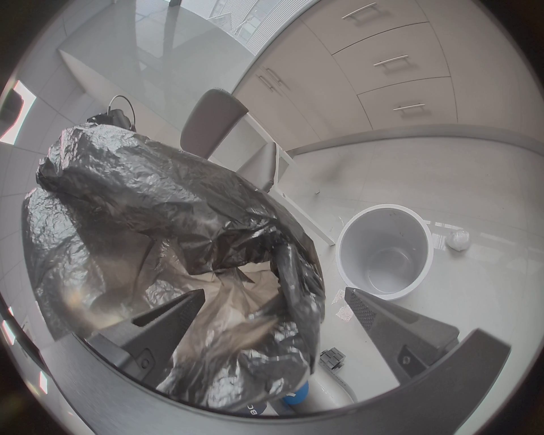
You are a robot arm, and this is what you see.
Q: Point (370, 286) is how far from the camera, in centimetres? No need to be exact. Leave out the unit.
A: 43
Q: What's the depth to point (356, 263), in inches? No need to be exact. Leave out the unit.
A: 16
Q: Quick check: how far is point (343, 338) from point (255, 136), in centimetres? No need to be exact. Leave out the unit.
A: 136
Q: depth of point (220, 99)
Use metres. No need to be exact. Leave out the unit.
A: 0.49
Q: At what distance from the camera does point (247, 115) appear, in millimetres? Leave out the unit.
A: 563
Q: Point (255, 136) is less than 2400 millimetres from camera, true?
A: Yep.
